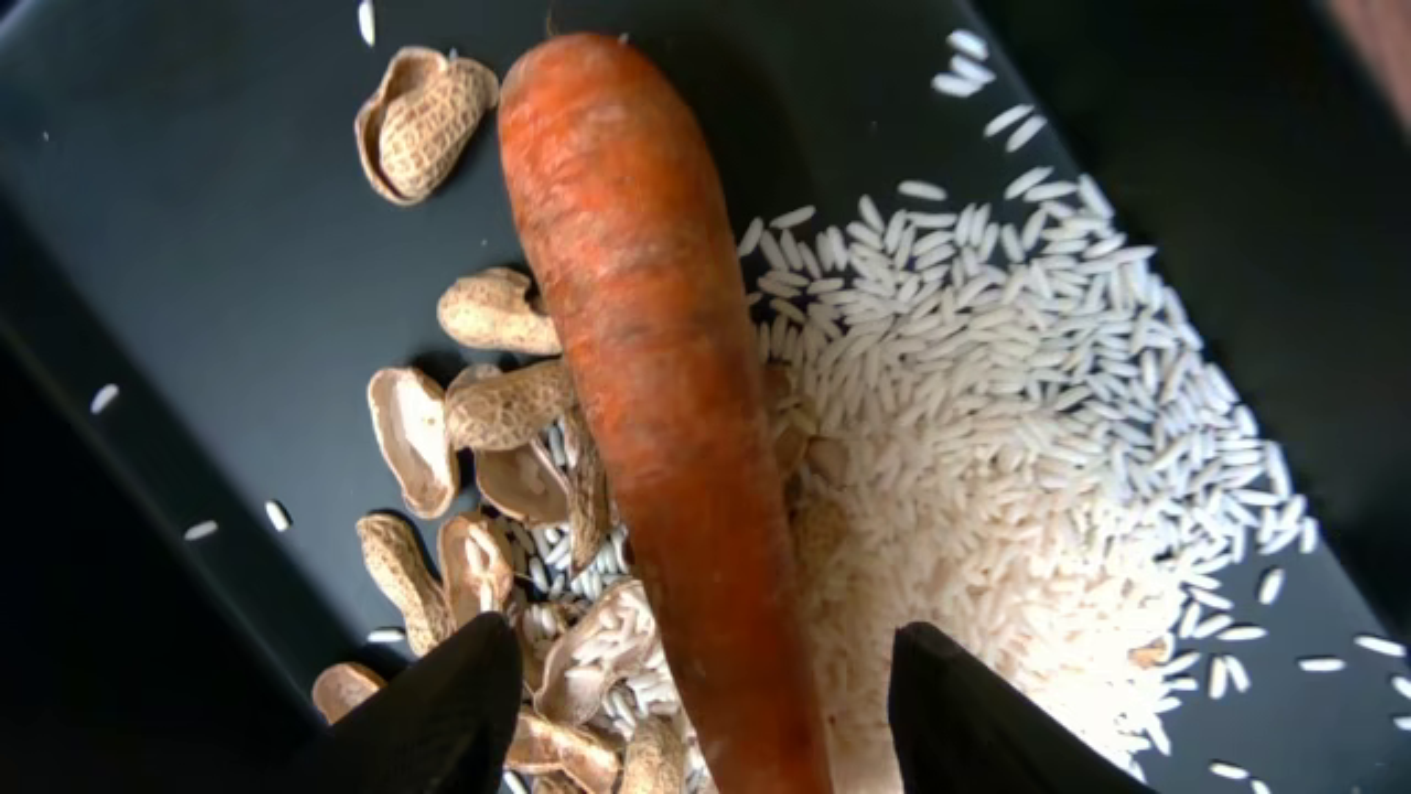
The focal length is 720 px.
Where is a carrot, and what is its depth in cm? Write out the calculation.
Pixel: (609, 168)
Endpoints: (601, 444), (762, 391)
Apparent span = sqrt((762 - 601)^2 + (444 - 391)^2) = 169 px
True span: about 2.2 cm
Depth = focal length * true span / apparent span = 720 * 2.2 / 169 = 9.4 cm
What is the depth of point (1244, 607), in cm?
11.1
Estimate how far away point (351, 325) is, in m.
0.121
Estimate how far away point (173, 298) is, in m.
0.125
